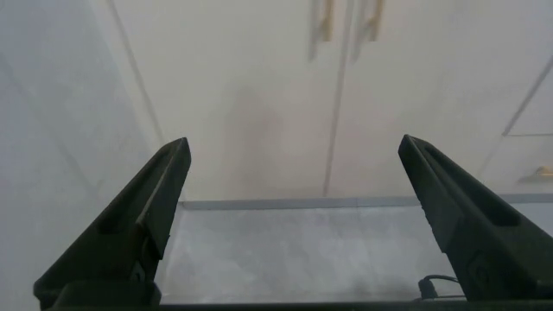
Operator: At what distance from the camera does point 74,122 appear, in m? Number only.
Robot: 0.458
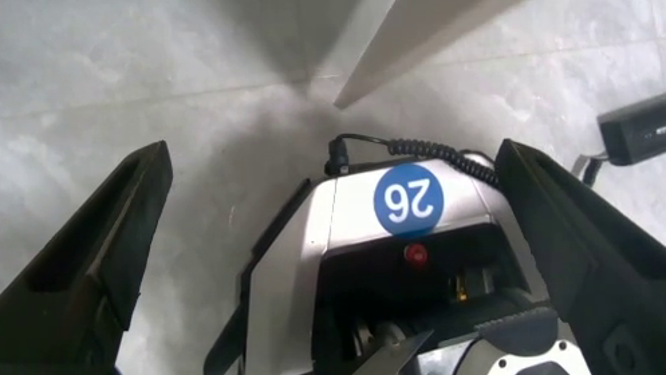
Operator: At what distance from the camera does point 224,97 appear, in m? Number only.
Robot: 0.769
